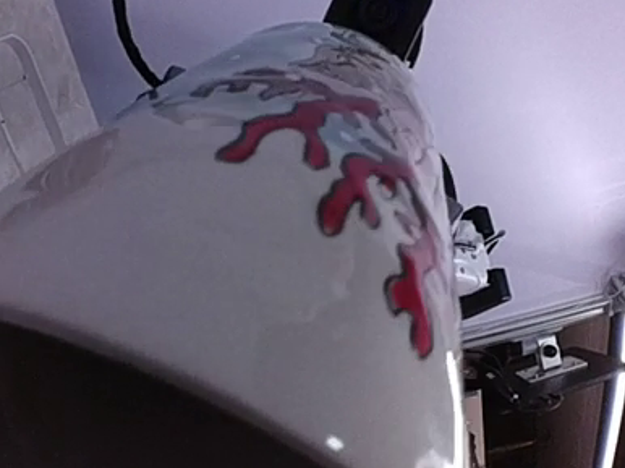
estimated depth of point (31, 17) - 56.9 cm
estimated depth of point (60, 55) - 63.1 cm
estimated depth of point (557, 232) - 87.7 cm
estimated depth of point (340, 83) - 10.3 cm
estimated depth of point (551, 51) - 74.6 cm
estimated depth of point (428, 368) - 6.2 cm
